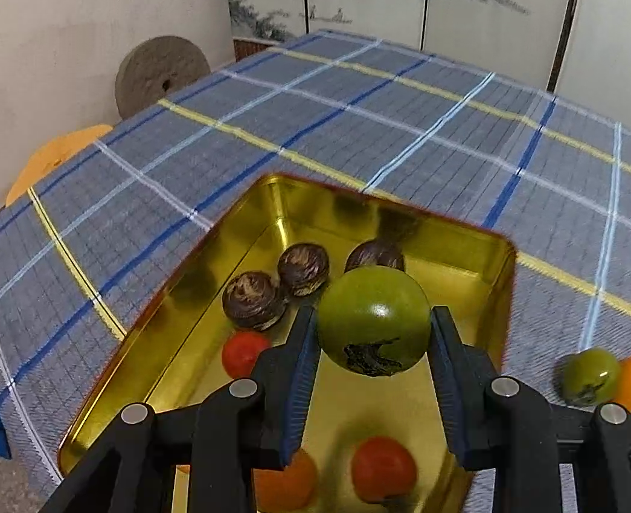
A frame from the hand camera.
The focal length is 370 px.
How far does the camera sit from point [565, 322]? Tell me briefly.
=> Approximately 21.1 cm.
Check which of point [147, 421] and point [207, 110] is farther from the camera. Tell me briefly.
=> Point [207, 110] is farther.
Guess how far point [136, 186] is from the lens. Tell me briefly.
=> Maybe 34.3 cm.
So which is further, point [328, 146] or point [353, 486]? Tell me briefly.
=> It would be point [328, 146].
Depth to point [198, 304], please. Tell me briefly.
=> Around 23.3 cm.
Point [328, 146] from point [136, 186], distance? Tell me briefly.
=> Roughly 20.1 cm.
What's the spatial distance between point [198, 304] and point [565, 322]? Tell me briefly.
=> Straight line: 24.7 cm.
